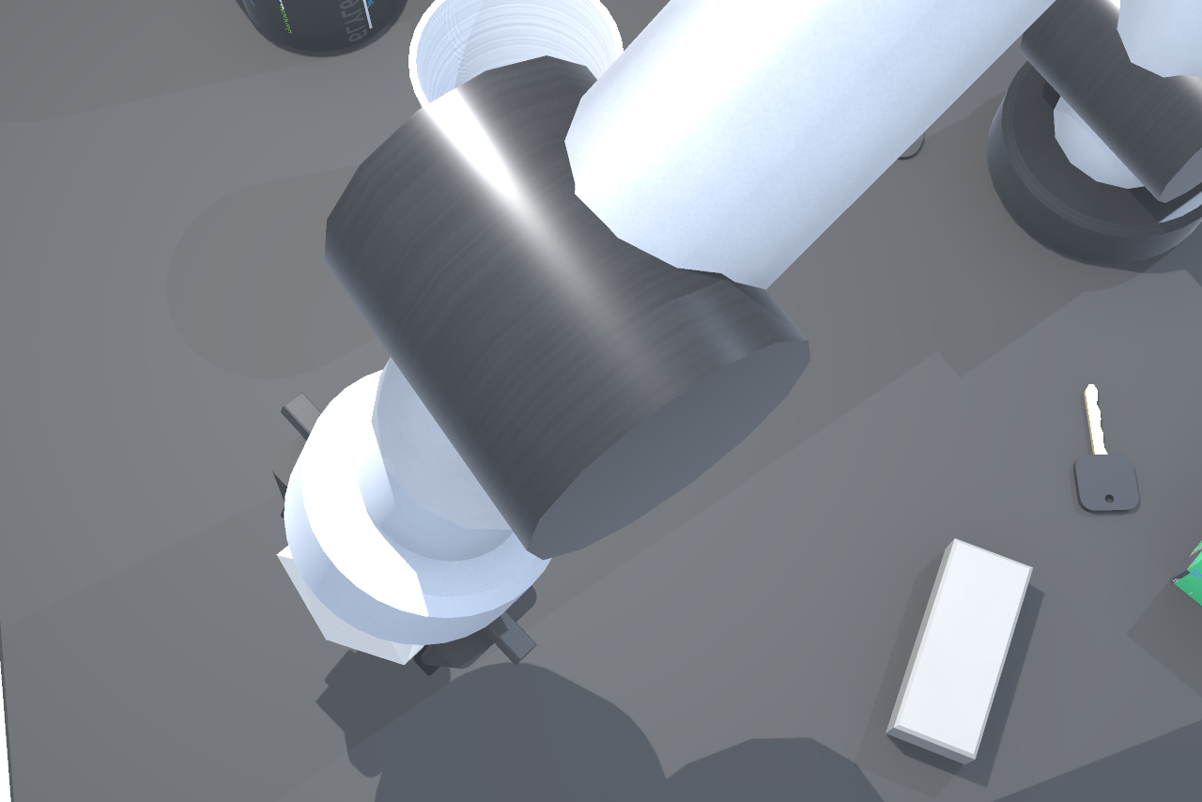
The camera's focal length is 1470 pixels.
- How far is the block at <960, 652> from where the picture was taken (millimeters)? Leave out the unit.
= 606
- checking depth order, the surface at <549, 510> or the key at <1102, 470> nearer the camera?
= surface at <549, 510>
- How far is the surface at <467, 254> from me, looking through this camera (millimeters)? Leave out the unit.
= 326
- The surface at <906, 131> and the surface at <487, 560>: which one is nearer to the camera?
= surface at <906, 131>
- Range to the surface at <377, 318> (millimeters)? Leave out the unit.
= 350
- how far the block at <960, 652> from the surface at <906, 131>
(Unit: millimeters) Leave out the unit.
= 334
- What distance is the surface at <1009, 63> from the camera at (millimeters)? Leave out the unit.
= 727
